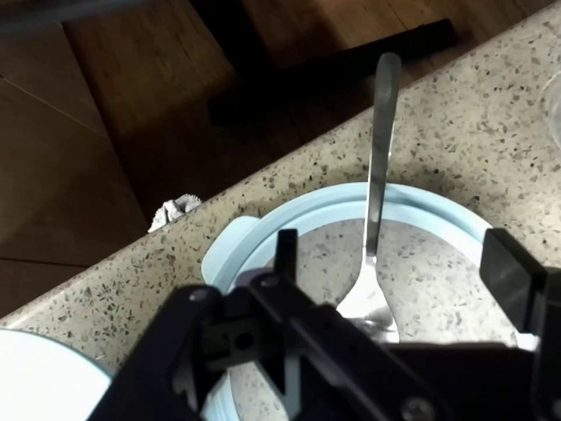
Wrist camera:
From this vantage point, how far off is point (39, 278) (cm)? Round it. Answer: 66
Estimate the distance between the camera and point (160, 34). Answer in cm. Round it. Answer: 129
Could you estimate how far point (125, 331) is from the camera (cm)? Round it. Answer: 27
